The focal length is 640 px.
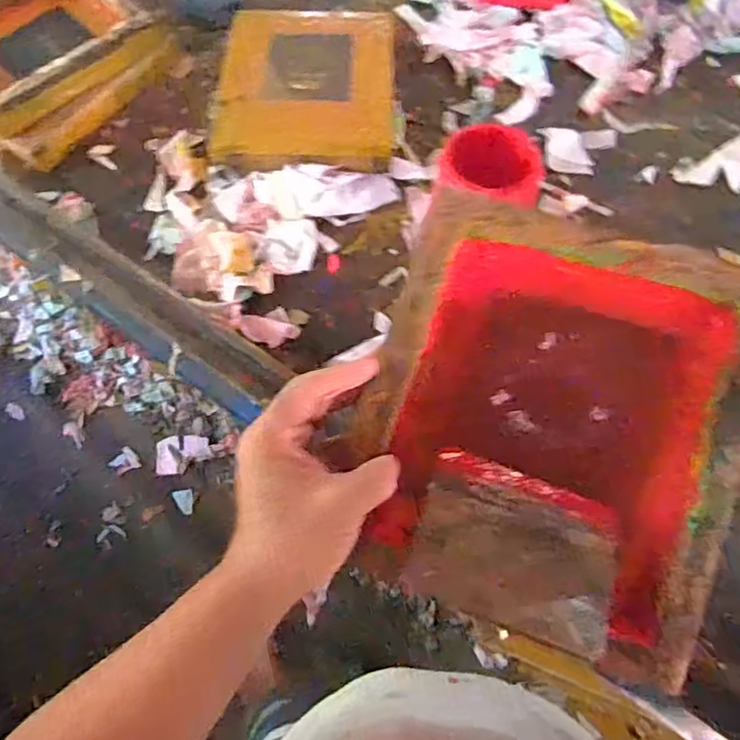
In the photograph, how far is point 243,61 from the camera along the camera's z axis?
808 millimetres

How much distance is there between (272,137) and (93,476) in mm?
1245

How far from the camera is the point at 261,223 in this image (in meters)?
0.743

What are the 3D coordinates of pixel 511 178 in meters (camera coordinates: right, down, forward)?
(0.128, -0.176, 0.583)

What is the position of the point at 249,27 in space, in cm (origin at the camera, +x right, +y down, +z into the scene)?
(-16.5, -46.6, 83.3)

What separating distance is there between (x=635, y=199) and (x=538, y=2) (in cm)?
35.2

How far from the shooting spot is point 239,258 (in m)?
0.728

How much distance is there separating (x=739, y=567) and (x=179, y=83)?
2.783 feet

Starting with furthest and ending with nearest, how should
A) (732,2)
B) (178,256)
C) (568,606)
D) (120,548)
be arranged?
(120,548) → (732,2) → (178,256) → (568,606)

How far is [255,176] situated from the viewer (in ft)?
2.462

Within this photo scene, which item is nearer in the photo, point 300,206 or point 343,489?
point 343,489

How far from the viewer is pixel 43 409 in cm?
172.7

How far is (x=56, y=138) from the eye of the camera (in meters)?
0.761

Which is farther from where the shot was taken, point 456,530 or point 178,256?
point 178,256

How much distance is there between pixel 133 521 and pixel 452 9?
1.368 meters

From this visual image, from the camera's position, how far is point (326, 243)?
736 mm

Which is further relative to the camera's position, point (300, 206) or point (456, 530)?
point (300, 206)

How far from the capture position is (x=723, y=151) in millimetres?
820

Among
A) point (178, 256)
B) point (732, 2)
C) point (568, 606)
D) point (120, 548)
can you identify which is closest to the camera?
point (568, 606)

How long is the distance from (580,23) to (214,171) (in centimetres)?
55.8

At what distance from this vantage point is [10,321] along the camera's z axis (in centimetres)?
180.1

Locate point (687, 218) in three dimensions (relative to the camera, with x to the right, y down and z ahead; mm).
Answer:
(385, -186, 794)

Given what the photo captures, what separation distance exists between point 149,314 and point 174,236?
104mm
